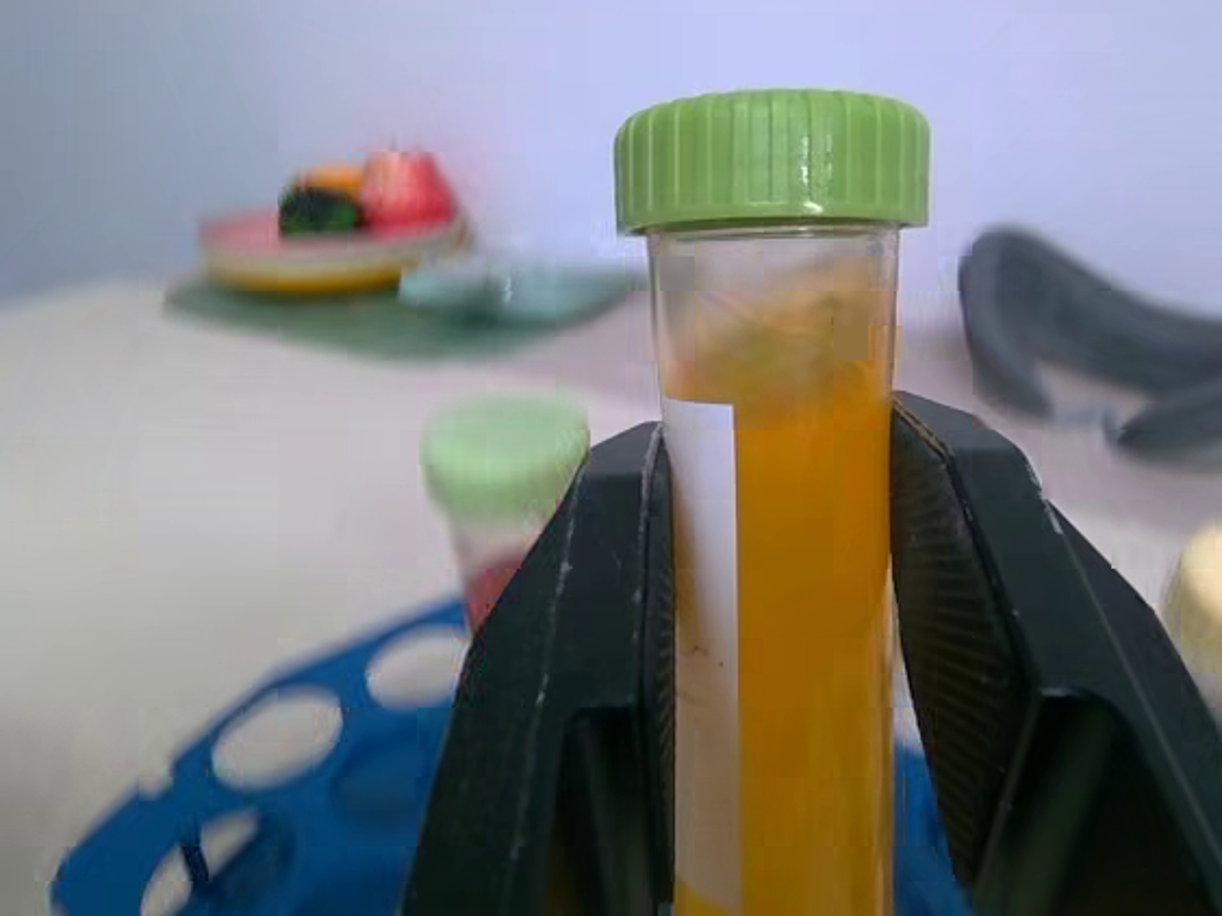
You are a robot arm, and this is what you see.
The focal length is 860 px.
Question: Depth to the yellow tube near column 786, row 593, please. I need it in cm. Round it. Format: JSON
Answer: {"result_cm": 8}

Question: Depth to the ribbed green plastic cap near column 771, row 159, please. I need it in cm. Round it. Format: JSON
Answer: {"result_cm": 8}

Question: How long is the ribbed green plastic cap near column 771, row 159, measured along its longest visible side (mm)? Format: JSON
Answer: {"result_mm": 32}

